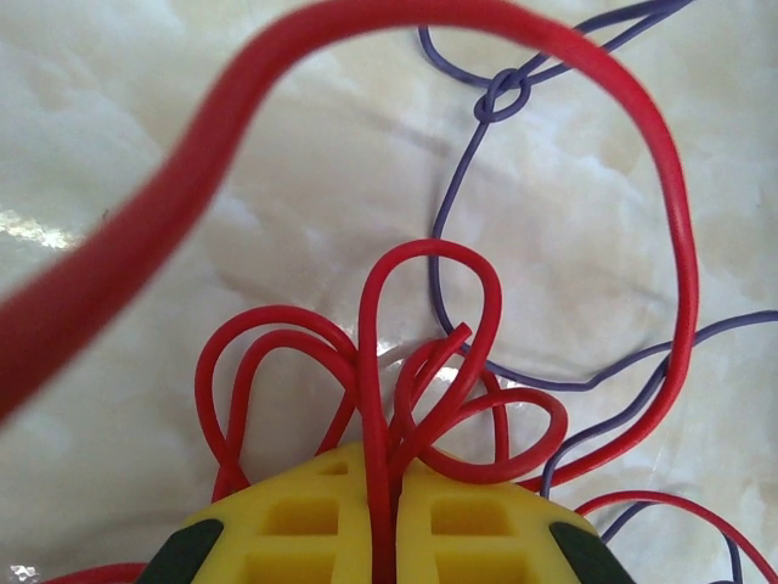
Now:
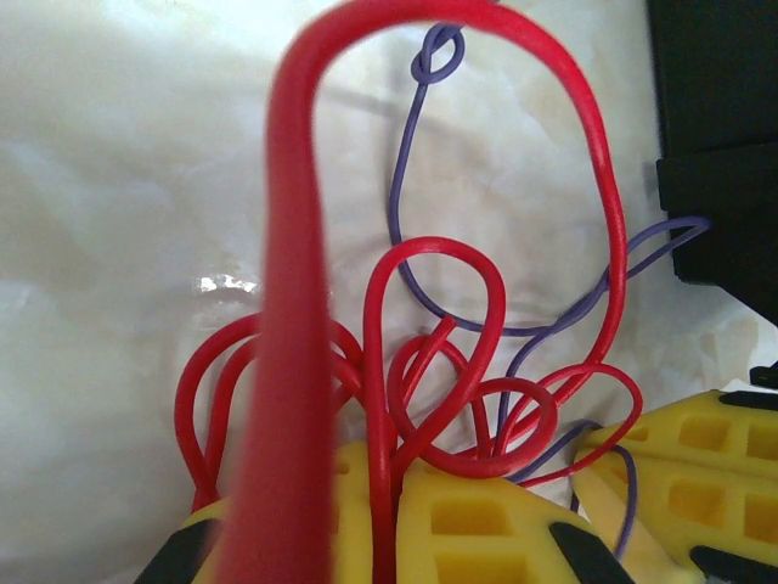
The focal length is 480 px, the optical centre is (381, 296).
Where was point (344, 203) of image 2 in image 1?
[523, 304]
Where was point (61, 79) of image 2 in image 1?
[346, 183]
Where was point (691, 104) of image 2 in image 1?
out of view
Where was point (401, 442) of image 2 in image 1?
on the gripper
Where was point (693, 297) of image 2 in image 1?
out of view
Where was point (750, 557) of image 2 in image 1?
out of view
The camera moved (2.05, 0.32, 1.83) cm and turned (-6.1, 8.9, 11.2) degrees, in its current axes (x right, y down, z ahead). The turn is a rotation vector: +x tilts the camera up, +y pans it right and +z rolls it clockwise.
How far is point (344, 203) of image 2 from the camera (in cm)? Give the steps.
In image 1: (523, 304)
Lens distortion: small
Corrected for the turn = (523, 304) rotated by (6.1, -8.9, -11.2) degrees = (440, 234)
Parallax in x = 440 - 344 = 96 px
Pixels from centre = 440 - 381 = 59 px
Depth = (focal length * move right - pixels from centre * move ahead) / parallax = (480 * 2.05 - 59 * 1.83) / 96 = (984 - 107.97) / 96 = 876.03 / 96 = 9.1 cm
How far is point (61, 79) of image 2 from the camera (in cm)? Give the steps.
In image 1: (346, 183)
Lens distortion: small
Corrected for the turn = (346, 183) rotated by (6.1, -8.9, -11.2) degrees = (240, 141)
Parallax in x = 240 - 61 = 179 px
Pixels from centre = 240 - 381 = -141 px
Depth = (focal length * move right - pixels from centre * move ahead) / parallax = (480 * 2.05 - (-141) * 1.83) / 179 = (984 - (-258.03)) / 179 = 1242.03 / 179 = 6.9 cm
